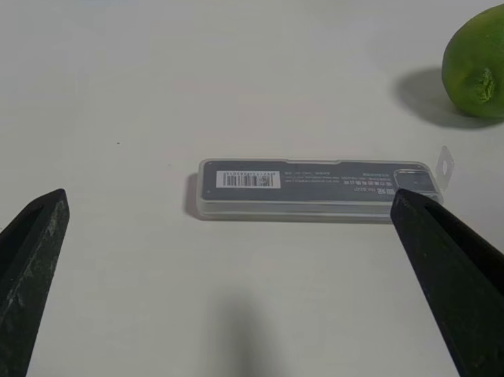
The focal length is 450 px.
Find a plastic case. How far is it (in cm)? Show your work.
Position in the image: (250, 189)
Edges: (197, 188), (439, 192)
Size in pixels = √((439 − 197)² + (192 − 188)²) = 242 px
Real size ≈ 12.3 cm
Depth = focal length × real size ÷ size in pixels = 450 × 12.3 ÷ 242 = 22.9 cm
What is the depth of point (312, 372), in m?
0.179
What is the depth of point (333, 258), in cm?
21.7
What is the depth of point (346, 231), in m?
0.228
